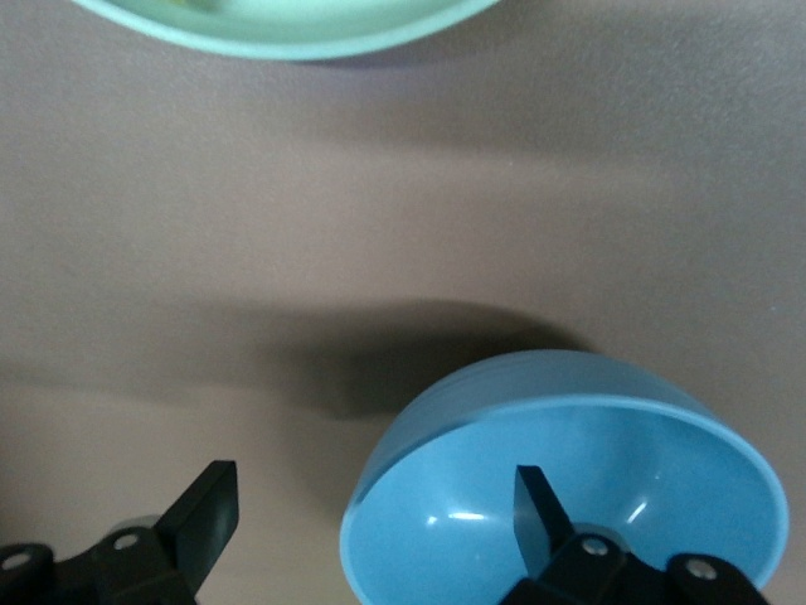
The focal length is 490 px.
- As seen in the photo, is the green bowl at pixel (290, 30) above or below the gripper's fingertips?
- above
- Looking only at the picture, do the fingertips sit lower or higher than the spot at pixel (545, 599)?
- higher
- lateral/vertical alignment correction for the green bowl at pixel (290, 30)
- left by 0.7 inches, then up by 5.2 inches
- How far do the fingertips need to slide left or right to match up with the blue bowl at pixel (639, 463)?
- right by 3.9 inches
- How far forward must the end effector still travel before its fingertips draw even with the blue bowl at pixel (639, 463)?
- about 0.9 inches
